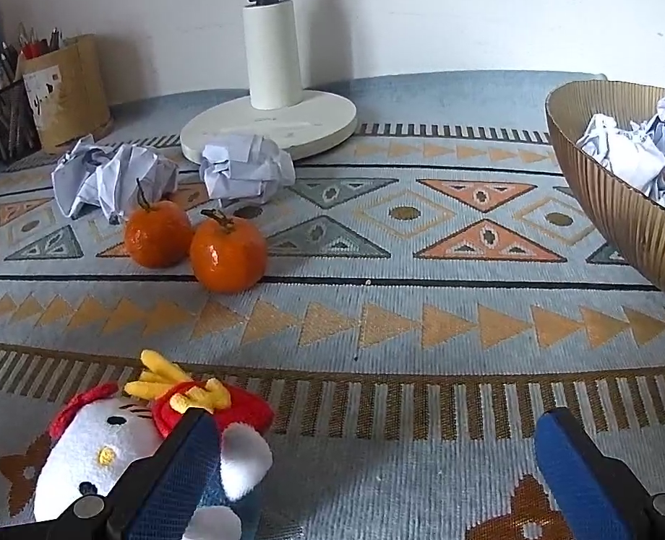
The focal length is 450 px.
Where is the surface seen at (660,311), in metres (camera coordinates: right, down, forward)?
(0.176, 0.021, 0.193)

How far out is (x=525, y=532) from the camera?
0.12m

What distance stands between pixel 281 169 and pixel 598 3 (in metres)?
0.39

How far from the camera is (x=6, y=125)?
1.435 feet

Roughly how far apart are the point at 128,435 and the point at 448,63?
440mm

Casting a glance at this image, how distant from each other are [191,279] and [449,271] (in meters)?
0.14

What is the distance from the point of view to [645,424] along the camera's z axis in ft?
0.48

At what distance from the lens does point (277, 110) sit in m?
0.40

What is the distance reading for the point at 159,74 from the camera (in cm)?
46.6

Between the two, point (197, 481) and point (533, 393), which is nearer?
point (197, 481)

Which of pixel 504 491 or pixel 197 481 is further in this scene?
pixel 504 491

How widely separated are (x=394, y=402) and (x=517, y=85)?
37.9 centimetres

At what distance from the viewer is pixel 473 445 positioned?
0.15m

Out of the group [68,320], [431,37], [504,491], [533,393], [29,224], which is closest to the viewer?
[504,491]

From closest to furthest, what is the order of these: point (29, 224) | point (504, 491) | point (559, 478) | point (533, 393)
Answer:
point (559, 478) → point (504, 491) → point (533, 393) → point (29, 224)

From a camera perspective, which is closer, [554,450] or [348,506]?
[554,450]

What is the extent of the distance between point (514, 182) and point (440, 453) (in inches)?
8.74

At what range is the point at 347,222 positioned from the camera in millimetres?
273

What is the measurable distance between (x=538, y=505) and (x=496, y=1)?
0.44m

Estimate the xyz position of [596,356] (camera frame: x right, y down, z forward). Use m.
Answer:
(0.121, 0.039, 0.177)

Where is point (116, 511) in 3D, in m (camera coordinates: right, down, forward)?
(-0.041, 0.044, 0.067)

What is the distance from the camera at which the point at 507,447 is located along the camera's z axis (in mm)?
149

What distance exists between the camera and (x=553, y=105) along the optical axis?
241 mm
